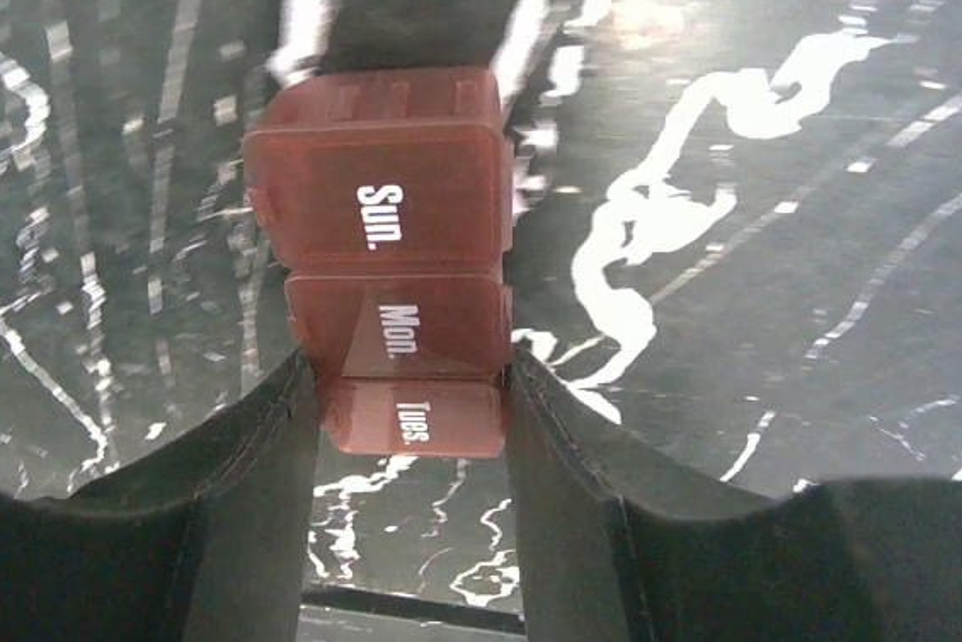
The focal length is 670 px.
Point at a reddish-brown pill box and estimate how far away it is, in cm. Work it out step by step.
Pixel: (377, 172)
Edges: (246, 174), (510, 168)
Size in pixels = √((510 − 246)² + (174 − 168)²) = 264 px
Physical size ≈ 4.0 cm
Distance from the camera = focal length × physical size ÷ size in pixels = 670 × 4.0 ÷ 264 = 10.2 cm
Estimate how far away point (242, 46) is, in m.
0.115
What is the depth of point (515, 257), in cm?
14.5
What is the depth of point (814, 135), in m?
0.121
